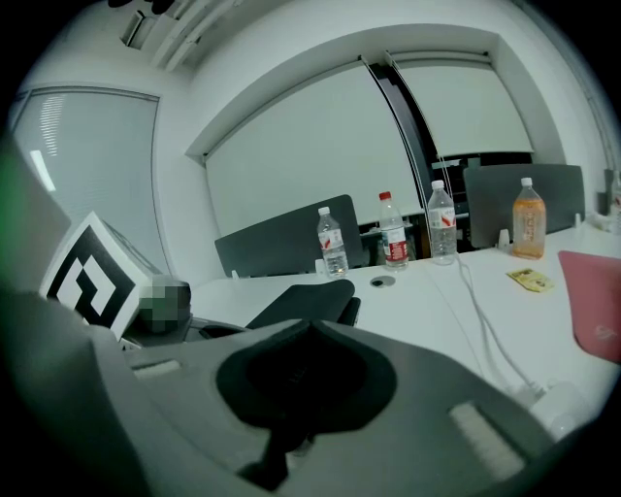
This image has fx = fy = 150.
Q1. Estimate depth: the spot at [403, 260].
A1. Roughly 0.371 m.

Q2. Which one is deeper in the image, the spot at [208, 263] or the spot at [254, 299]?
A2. The spot at [208, 263] is more distant.

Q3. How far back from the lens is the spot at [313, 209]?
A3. Approximately 0.497 m.

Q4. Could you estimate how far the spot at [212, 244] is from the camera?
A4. The depth is 1.024 m.

